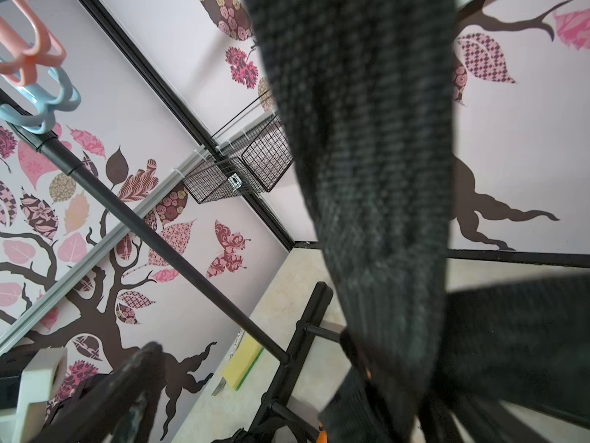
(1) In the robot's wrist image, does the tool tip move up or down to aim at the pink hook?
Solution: up
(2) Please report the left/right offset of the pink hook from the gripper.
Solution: 8 in to the left
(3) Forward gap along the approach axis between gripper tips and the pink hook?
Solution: 6 in
